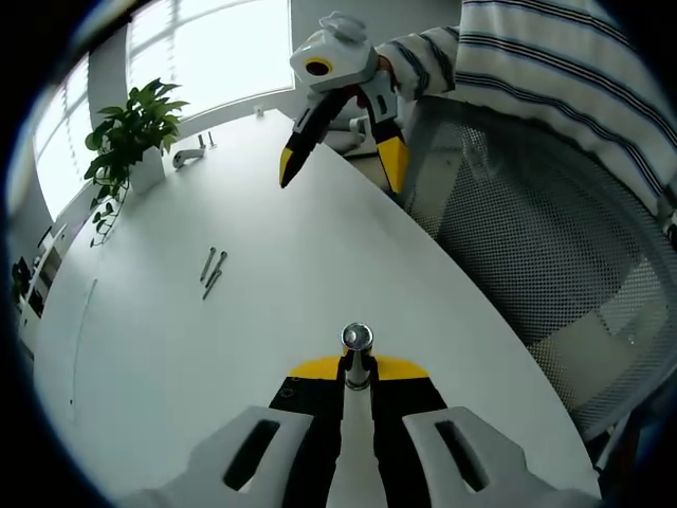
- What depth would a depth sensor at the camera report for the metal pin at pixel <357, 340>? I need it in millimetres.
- about 92mm
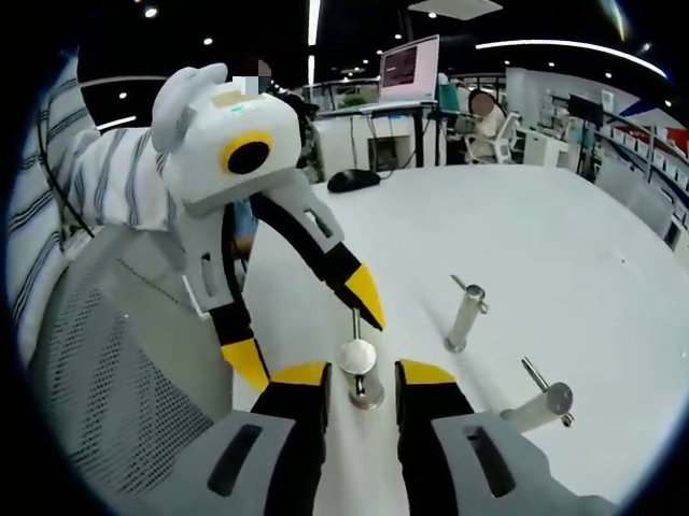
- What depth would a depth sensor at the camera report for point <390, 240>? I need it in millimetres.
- about 292mm
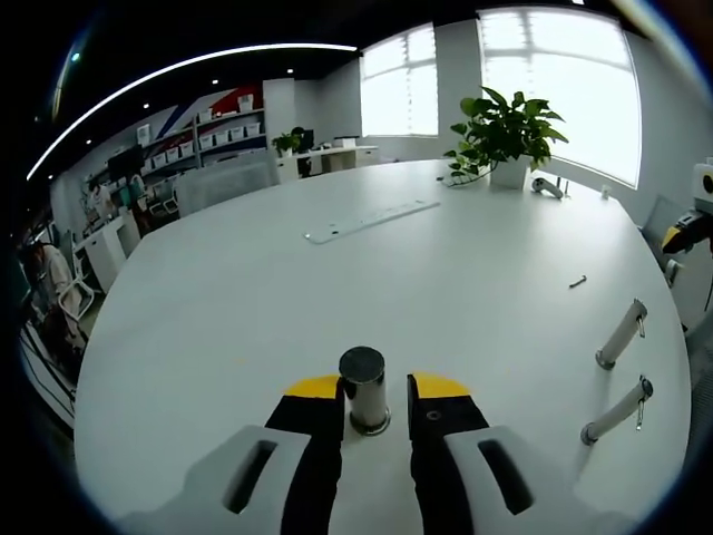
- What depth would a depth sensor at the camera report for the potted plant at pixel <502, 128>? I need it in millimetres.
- about 557mm
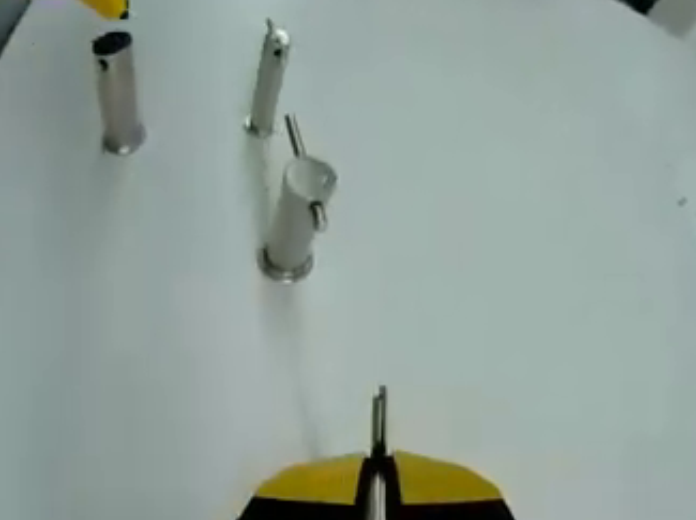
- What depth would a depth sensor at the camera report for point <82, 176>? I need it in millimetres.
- about 204mm
